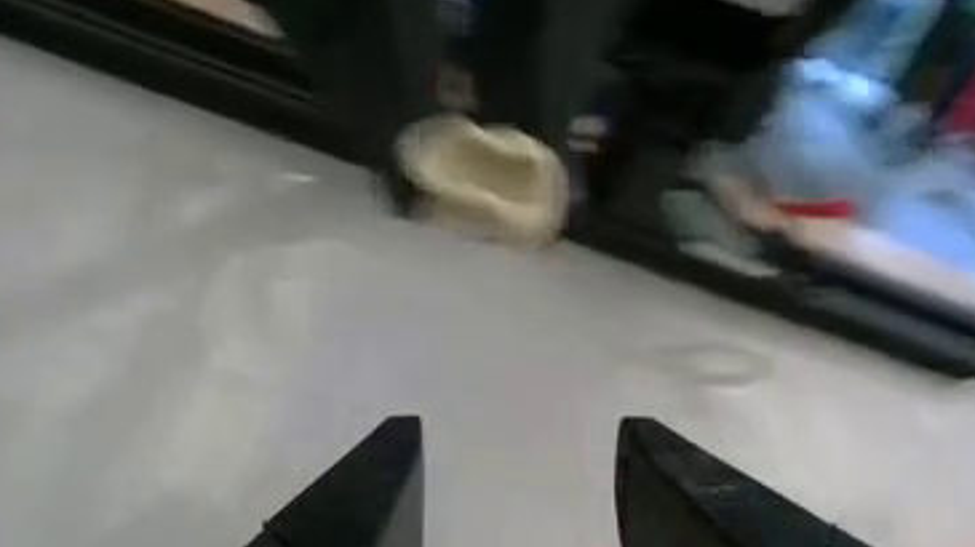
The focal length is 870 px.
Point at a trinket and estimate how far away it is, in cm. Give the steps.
Pixel: (484, 174)
Edge pixels: (469, 227), (493, 126)
Apparent size = √((493 - 469)² + (227 - 126)²) = 104 px
Physical size ≈ 1.5 cm
Depth = focal length · physical size / apparent size = 870 · 1.5 / 104 = 12.5 cm
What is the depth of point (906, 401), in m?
0.464
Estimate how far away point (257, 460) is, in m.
0.269
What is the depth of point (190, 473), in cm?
25.6
